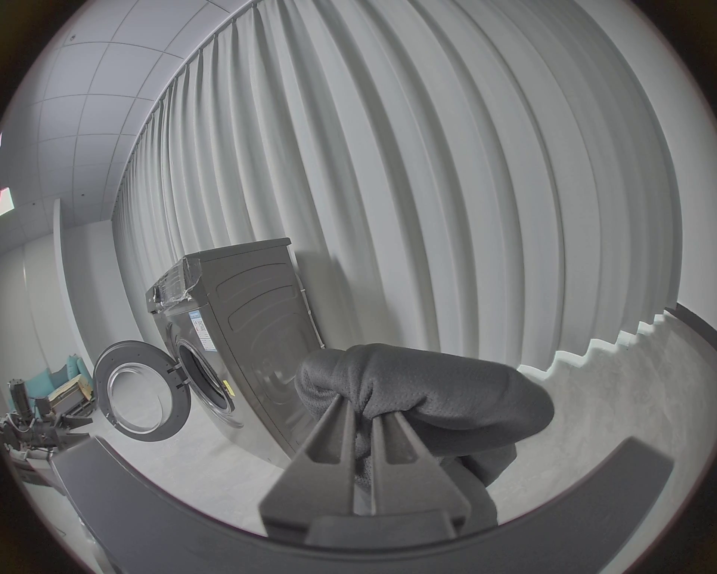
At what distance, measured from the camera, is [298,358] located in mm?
649

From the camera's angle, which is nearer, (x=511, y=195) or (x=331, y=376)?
(x=331, y=376)

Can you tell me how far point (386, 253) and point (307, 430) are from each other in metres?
0.749

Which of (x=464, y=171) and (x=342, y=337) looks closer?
(x=464, y=171)

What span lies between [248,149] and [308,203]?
47.6 centimetres

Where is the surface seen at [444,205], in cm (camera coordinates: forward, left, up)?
(62.5, -30.2, 28.5)

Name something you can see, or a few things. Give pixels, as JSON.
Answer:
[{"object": "dark grey garment", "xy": [434, 389]}, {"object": "door", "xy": [142, 389]}]

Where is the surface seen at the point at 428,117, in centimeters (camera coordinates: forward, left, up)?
(55.5, -25.6, 62.8)

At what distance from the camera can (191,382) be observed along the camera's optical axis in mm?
626

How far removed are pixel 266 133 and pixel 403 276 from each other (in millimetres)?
922

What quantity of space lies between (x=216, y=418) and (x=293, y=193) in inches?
42.72

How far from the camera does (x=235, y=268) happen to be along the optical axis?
0.484 metres

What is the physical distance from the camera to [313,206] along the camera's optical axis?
0.845 meters

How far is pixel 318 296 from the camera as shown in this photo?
0.885m

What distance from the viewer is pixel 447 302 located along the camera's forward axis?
2.442 feet

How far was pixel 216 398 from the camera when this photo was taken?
0.626 m

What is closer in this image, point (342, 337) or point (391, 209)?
point (391, 209)

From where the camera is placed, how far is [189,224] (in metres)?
1.053
